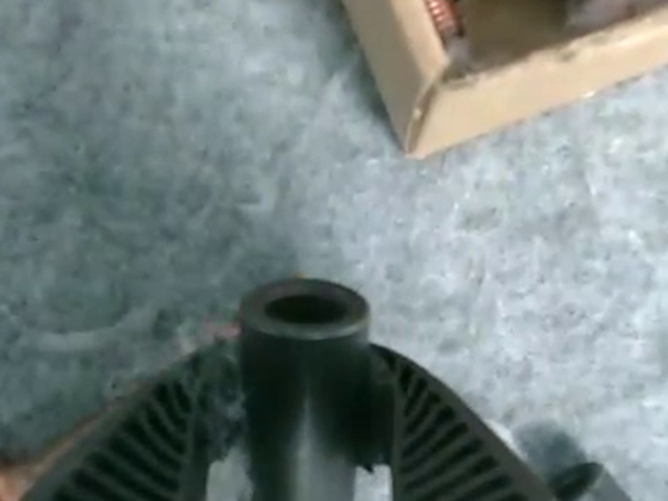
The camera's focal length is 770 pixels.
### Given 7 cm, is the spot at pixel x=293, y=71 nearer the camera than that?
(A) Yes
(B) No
B

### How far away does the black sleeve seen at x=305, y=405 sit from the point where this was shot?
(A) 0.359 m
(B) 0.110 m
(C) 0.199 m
B

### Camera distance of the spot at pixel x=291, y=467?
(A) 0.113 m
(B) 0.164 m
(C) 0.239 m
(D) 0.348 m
A

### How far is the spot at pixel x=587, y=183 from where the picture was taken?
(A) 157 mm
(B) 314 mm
A

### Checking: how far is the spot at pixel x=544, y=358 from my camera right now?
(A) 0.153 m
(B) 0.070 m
A

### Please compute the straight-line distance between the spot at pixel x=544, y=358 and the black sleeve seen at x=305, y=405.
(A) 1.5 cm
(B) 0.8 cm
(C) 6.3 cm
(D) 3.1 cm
C

